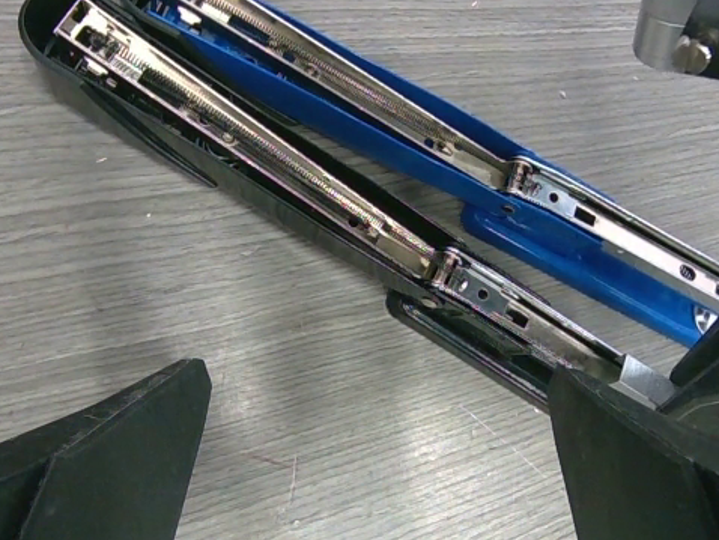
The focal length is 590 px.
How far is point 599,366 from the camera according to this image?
211 mm

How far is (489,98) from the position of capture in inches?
9.70

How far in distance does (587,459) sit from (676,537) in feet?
0.12

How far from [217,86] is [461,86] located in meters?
0.10

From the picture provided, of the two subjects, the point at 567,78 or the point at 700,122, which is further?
the point at 700,122

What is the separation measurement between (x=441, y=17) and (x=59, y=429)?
212 mm

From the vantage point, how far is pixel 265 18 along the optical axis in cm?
19.5

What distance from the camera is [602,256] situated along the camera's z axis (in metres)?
0.23

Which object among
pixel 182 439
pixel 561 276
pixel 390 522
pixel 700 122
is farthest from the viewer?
pixel 700 122

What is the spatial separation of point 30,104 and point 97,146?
2.2 centimetres

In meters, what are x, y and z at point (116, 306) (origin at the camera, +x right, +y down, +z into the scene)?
(-0.076, 0.012, 0.188)

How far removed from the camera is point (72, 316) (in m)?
0.18

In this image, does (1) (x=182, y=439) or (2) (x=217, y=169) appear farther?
(2) (x=217, y=169)

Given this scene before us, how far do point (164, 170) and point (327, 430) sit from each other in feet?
0.34

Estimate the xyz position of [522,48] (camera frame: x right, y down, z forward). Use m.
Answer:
(0.070, -0.095, 0.256)

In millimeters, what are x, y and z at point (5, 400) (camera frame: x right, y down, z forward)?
(-104, 39, 174)

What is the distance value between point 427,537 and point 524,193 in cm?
13.2

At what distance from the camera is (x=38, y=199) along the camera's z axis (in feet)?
0.61

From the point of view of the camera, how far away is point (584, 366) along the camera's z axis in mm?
213

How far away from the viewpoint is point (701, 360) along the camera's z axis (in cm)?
18.9

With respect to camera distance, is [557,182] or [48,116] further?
[557,182]

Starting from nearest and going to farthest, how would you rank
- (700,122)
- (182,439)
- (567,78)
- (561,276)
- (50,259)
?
(182,439), (50,259), (561,276), (567,78), (700,122)

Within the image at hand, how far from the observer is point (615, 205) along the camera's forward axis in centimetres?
22.8
